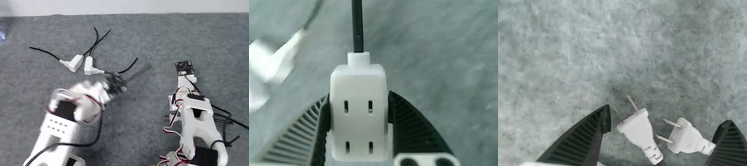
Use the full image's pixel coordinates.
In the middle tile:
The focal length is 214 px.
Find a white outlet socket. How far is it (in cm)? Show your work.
Position in the image: (358, 109)
Opposite edges: (358, 161), (359, 52)
Size in pixels = sqrt((359 - 358)**2 + (161 - 52)**2) = 109 px
True size ~ 6.0 cm
Depth = focal length * true size / size in pixels = 214 * 6.0 / 109 = 11.8 cm
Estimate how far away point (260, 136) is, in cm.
23.5
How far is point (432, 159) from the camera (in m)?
0.076
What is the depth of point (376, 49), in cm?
19.1
